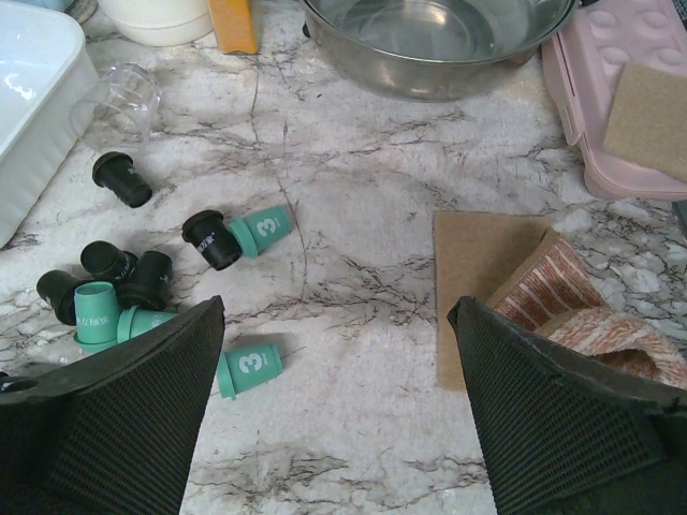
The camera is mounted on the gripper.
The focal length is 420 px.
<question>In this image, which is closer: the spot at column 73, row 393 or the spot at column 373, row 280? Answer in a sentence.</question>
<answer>Of the spot at column 73, row 393 and the spot at column 373, row 280, nearest the camera position is the spot at column 73, row 393.</answer>
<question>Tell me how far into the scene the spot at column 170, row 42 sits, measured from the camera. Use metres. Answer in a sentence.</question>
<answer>The estimated depth of the spot at column 170, row 42 from the camera is 0.444 m.</answer>
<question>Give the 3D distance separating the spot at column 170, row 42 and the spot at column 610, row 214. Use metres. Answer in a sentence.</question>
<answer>Going straight from the spot at column 170, row 42 to the spot at column 610, row 214 covers 0.470 m.</answer>
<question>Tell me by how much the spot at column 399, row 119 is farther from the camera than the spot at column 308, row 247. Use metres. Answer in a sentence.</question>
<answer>Along the optical axis, the spot at column 399, row 119 is offset behind the spot at column 308, row 247 by 0.059 m.</answer>
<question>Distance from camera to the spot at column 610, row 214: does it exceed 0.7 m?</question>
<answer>No.</answer>
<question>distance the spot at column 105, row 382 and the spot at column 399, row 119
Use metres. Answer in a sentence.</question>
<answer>Taking depth into account, the spot at column 105, row 382 and the spot at column 399, row 119 are 0.386 m apart.</answer>
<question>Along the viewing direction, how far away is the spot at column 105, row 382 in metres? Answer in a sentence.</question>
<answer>From the viewpoint of this photo, the spot at column 105, row 382 is 0.077 m away.</answer>
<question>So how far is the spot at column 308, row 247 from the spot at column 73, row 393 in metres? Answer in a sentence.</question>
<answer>The straight-line distance between the spot at column 308, row 247 and the spot at column 73, row 393 is 0.288 m.</answer>
